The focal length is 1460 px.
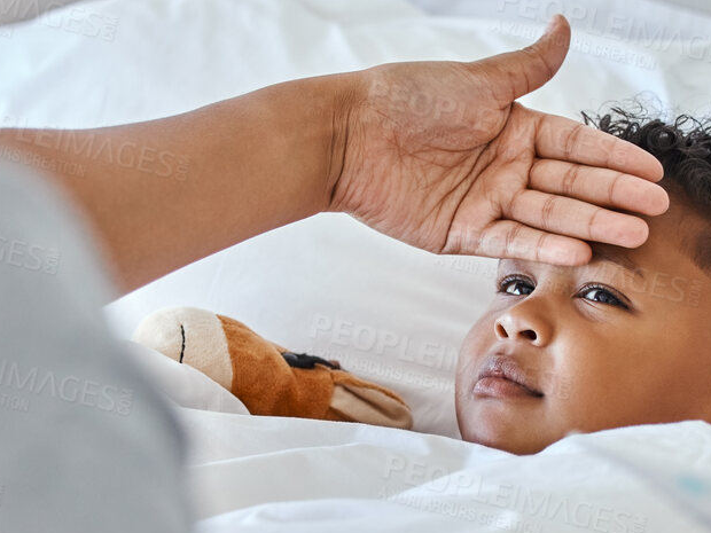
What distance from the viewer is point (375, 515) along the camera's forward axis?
0.80 metres

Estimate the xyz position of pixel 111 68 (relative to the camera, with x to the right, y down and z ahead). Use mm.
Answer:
(-244, -198, 1506)

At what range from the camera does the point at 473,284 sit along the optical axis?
4.32 feet

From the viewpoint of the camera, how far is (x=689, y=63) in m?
1.44

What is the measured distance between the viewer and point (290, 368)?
3.93ft

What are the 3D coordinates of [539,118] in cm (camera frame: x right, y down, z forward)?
(14, -11, 113)

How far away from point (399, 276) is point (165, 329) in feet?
0.83

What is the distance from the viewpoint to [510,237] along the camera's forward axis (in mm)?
1117

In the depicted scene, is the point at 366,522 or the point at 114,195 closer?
the point at 366,522

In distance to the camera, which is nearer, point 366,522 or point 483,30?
point 366,522

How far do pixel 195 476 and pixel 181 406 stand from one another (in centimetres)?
17

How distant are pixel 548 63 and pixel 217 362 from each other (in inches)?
13.7

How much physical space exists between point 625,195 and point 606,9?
1.66ft

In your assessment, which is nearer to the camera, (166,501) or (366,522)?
(166,501)

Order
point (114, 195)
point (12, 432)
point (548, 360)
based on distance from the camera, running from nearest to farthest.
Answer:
point (12, 432) < point (114, 195) < point (548, 360)

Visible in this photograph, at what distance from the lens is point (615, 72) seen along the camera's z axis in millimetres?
1430

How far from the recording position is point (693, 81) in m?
1.40

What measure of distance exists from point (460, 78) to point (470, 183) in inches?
3.3

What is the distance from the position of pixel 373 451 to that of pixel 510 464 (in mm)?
117

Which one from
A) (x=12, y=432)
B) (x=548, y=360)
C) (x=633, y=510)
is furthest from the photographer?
(x=548, y=360)

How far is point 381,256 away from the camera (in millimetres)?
1332

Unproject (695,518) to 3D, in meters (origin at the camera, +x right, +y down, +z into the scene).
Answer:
(0.17, 0.12, 0.71)

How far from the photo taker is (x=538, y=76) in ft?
3.70
